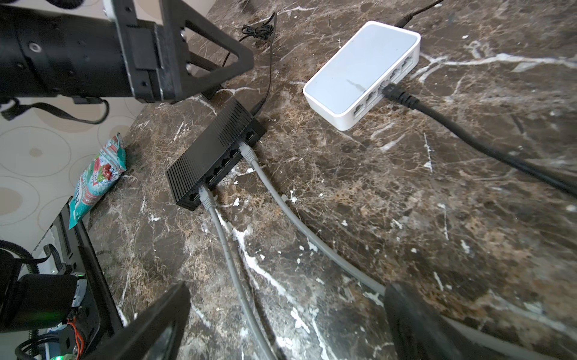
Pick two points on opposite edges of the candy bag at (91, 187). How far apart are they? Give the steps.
Real span ≈ 17.1 cm
Edge pixels: (70, 214), (124, 146)
Span in pixels = √((124 − 70)² + (214 − 146)²) = 87 px
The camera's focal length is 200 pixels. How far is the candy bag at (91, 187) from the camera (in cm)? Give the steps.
Depth = focal length × real span / span in pixels = 200 × 17.1 / 87 = 39.3 cm
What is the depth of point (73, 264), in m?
0.34
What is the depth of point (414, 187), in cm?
15.8
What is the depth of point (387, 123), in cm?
19.0
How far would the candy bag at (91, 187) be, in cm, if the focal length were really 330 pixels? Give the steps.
Depth = focal length × real span / span in pixels = 330 × 17.1 / 87 = 64.9 cm
